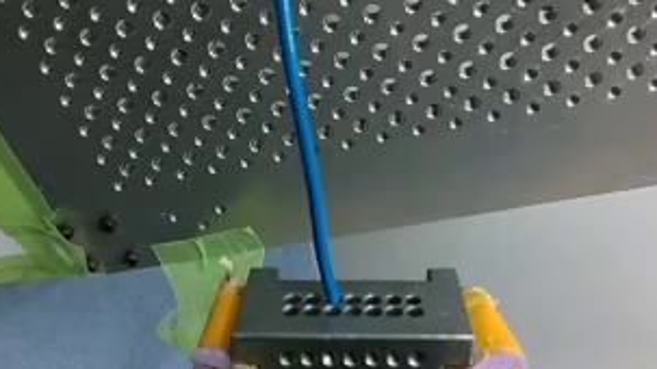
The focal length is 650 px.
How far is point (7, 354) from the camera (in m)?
0.572
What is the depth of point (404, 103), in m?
0.344
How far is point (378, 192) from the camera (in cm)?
38.4
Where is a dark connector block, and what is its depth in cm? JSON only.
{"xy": [354, 333], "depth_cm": 10.8}
